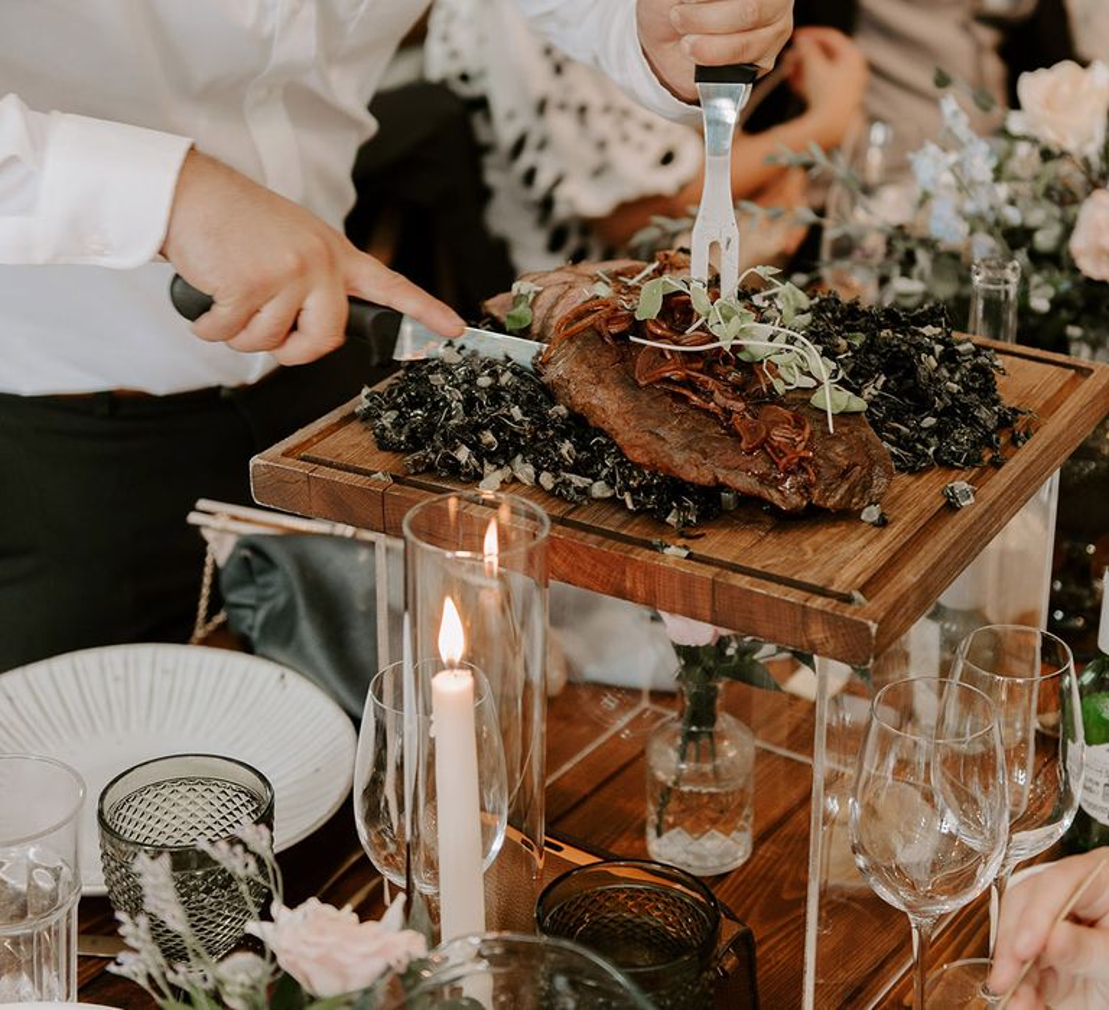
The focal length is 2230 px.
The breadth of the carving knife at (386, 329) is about 0.03m.
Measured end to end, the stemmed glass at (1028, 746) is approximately 0.21m.
